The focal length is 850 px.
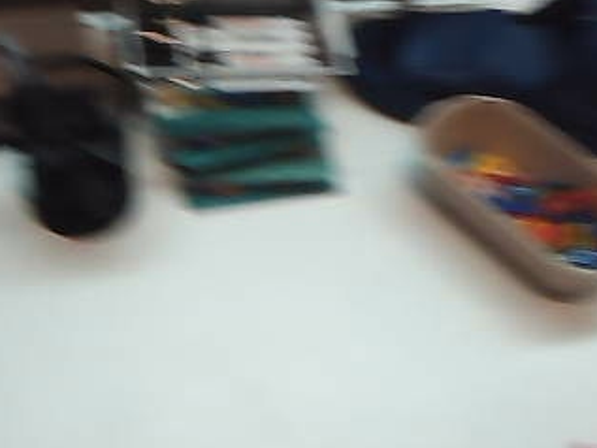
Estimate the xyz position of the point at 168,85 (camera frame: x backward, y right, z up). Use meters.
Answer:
(-0.678, -0.103, 0.110)

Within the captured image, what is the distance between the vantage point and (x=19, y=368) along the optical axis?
0.559 m

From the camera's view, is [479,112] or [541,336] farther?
[479,112]

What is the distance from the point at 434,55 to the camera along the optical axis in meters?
0.748

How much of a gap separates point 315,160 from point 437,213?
0.108 metres

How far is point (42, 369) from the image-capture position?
560 mm

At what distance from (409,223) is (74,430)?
1.013ft

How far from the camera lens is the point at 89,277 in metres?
0.613

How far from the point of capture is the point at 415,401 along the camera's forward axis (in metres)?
0.581

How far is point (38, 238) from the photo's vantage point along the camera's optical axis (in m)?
0.630

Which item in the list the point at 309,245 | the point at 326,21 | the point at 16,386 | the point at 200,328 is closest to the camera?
the point at 16,386

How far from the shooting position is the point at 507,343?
0.623 metres

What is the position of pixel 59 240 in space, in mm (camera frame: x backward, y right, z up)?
(-632, -179, -12)

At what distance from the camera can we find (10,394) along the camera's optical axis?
54.6 centimetres

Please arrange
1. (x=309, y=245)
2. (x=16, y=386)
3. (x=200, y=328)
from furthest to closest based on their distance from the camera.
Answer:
(x=309, y=245) → (x=200, y=328) → (x=16, y=386)

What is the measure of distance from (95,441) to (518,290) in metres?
0.333

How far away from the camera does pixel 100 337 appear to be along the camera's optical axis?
0.582 m

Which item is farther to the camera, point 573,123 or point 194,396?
point 573,123

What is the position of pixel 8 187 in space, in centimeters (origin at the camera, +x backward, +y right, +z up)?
(-65.7, -22.6, 2.9)

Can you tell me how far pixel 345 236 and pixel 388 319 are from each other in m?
0.082

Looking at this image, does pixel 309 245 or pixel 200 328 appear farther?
pixel 309 245

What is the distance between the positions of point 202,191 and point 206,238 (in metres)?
0.046

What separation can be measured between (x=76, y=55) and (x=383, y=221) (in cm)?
29.8
